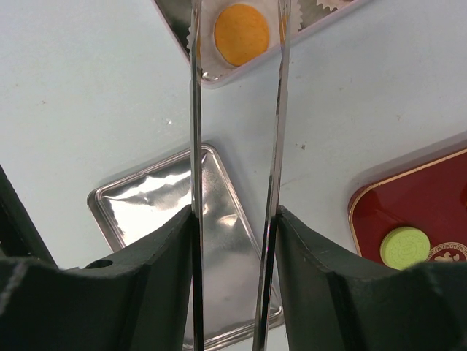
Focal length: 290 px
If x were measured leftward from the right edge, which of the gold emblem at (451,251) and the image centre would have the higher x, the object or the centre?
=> The centre
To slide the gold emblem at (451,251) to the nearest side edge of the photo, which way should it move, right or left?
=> Right
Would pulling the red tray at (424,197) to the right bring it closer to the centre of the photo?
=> No
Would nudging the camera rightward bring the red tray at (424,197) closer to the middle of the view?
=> Yes
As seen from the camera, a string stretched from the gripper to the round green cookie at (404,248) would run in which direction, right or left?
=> Right
